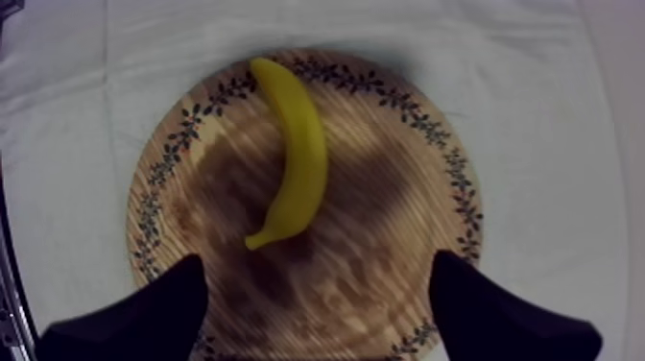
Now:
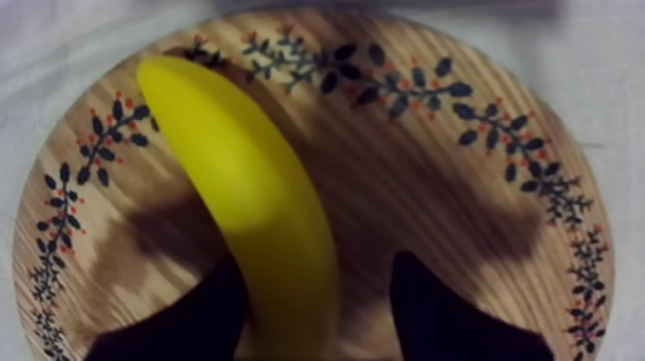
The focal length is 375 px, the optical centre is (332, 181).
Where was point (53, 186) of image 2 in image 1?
[186, 115]
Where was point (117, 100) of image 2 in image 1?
[234, 77]
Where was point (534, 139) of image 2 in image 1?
[413, 104]
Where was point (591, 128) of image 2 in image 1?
[447, 103]
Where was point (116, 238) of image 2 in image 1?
[219, 144]
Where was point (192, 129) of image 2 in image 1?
[282, 80]
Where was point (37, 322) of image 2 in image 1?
[143, 201]
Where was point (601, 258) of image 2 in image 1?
[464, 166]
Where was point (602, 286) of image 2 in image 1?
[470, 183]
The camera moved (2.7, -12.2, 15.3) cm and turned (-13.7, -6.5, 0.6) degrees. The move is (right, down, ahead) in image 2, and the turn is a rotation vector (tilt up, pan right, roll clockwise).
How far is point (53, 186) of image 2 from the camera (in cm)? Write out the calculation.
Same point in image 1: (186, 115)
Lens distortion: too large to triangulate
Depth: about 12.2 cm
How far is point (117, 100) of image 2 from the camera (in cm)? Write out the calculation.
Same point in image 1: (234, 77)
Lens distortion: too large to triangulate
Depth: about 11.6 cm
